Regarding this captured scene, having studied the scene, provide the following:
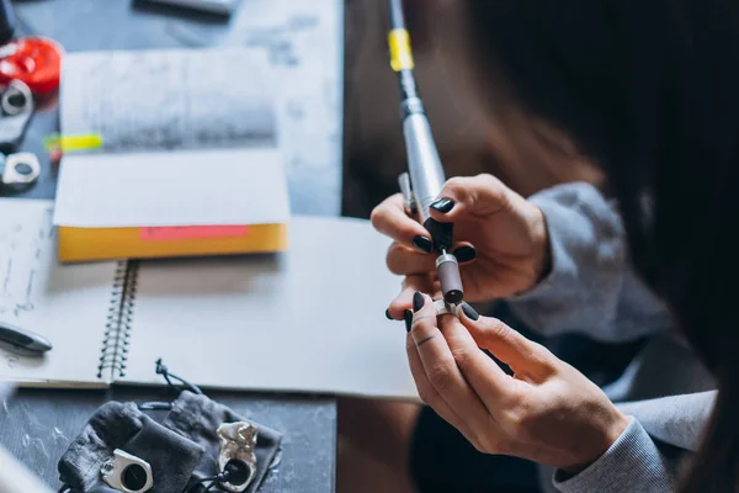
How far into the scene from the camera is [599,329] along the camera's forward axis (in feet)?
2.38

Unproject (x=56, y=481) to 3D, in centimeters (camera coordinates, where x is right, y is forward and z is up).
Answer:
(-21, 50, -16)

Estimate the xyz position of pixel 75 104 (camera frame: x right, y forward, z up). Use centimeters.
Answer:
(-27, 69, 13)

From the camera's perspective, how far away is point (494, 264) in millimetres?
677

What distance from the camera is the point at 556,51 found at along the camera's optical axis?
0.46m

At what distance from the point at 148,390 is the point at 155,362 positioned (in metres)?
0.02

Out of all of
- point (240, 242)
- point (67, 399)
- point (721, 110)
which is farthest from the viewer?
point (240, 242)

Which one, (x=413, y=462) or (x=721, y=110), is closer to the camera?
(x=721, y=110)

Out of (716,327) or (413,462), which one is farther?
(413,462)

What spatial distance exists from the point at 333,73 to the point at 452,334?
0.37m

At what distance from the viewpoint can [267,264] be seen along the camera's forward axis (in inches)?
25.3

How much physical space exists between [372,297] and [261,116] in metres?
0.20

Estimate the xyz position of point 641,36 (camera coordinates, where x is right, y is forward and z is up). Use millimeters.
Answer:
(159, 437, 123)

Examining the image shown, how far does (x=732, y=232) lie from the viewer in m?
0.48

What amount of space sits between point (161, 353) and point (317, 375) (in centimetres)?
12

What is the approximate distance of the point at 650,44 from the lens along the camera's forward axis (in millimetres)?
436

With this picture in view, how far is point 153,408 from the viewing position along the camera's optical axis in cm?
54

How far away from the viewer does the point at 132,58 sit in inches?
28.6

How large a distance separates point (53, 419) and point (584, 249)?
47cm

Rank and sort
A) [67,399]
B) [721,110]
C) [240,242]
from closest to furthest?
[721,110] → [67,399] → [240,242]

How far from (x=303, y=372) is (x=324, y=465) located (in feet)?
0.25

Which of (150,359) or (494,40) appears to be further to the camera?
(150,359)

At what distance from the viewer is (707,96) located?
0.44 meters
